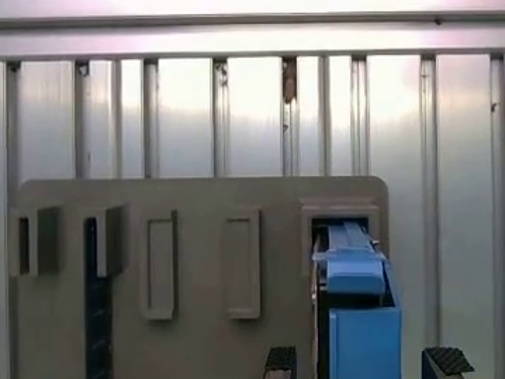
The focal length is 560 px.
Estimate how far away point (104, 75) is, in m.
0.320
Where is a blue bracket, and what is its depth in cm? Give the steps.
Location: (363, 330)
Endpoints: (328, 316), (398, 307)
Apparent size = √((398 − 328)² + (316 − 307)²) = 71 px
Actual size ≈ 2.0 cm
Depth = focal length × actual size / apparent size = 560 × 2.0 / 71 = 15.8 cm
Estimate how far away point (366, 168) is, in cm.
31.9
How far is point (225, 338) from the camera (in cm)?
30.7
